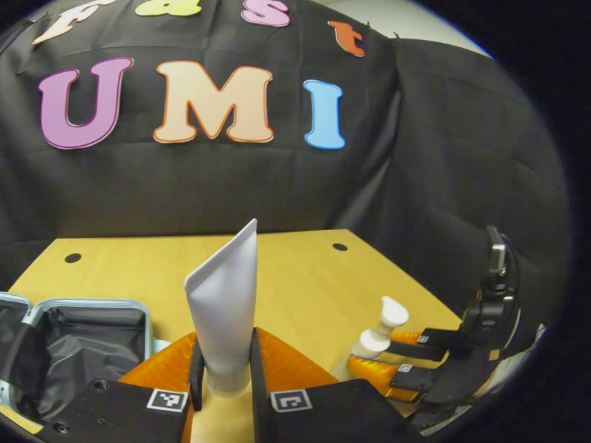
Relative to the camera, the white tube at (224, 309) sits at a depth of 0.084 m.
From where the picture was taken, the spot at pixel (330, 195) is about 0.855 m away.
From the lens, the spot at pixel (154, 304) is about 0.364 m away.
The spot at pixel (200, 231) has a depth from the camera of 0.690 m.
